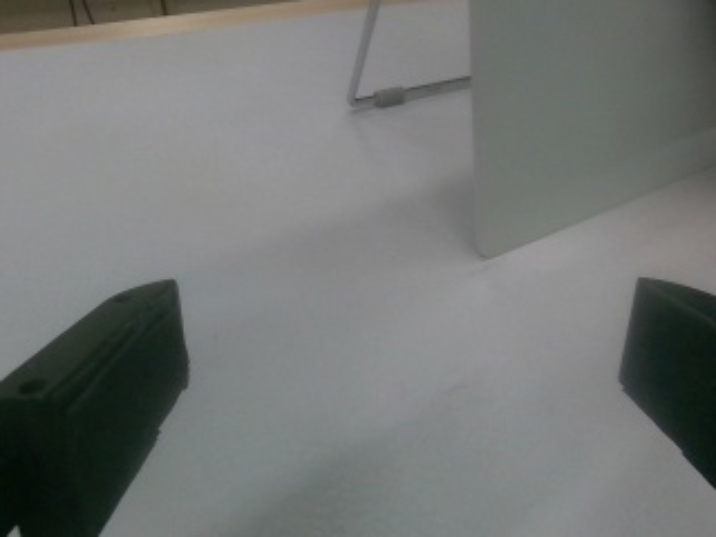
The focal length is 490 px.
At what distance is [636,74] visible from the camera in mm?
221

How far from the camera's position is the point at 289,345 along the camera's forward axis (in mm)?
177

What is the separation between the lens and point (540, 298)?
20.0cm

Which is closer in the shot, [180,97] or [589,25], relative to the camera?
[589,25]

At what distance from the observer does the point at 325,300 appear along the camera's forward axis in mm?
194

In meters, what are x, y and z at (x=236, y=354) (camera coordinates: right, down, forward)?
(-0.044, 0.031, 0.173)

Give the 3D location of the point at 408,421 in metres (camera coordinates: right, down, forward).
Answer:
(0.016, 0.050, 0.158)

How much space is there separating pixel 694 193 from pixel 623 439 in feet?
0.559

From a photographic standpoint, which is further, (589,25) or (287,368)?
(589,25)

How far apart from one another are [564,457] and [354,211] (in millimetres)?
139

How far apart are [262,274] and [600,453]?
0.138 meters

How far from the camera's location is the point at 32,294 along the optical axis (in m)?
0.189

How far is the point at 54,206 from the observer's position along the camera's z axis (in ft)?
0.759

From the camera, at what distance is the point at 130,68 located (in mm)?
350

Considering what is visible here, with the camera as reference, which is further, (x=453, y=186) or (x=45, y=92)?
(x=45, y=92)

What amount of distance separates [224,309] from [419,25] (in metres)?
0.374

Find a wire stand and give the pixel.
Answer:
(390, 95)

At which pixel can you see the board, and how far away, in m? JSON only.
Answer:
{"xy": [598, 110], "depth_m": 0.217}

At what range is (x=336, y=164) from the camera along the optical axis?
269mm
